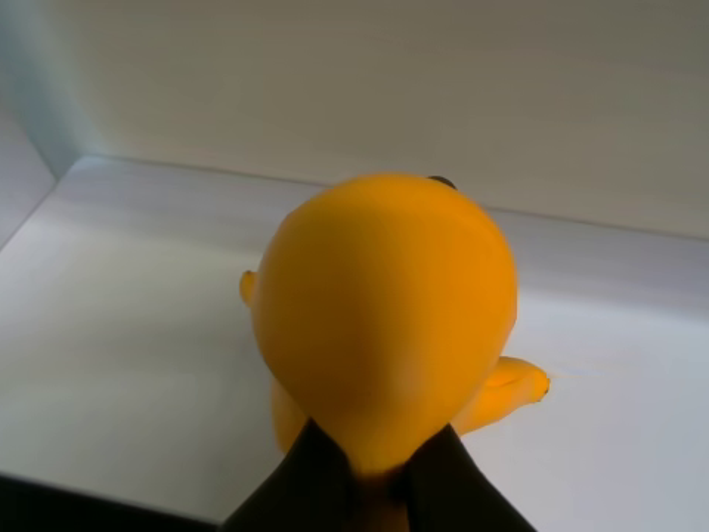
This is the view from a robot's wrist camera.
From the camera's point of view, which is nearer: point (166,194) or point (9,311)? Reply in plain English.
Point (9,311) sits closer.
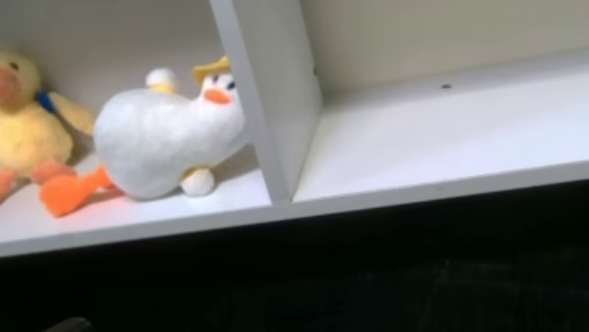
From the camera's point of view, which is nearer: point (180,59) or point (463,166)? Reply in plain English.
Point (463,166) sits closer.
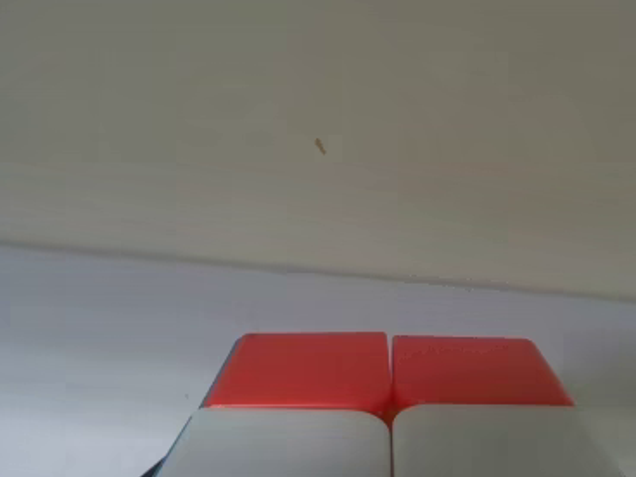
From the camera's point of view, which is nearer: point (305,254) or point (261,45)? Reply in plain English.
Point (261,45) sits closer.
